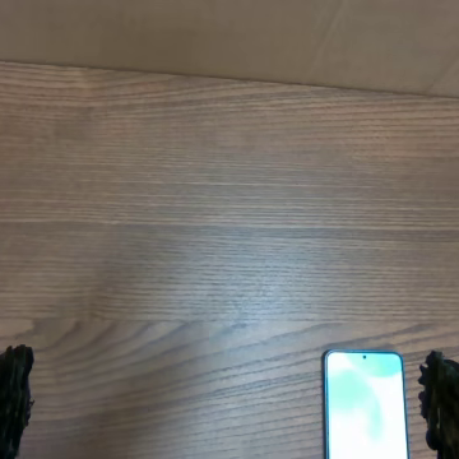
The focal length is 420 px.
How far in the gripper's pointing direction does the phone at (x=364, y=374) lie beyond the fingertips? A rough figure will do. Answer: approx. 0.21 m
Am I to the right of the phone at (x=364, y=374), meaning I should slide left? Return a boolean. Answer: false
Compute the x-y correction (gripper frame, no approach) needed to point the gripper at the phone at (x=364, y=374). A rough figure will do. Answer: right 0.12 m / down 0.21 m
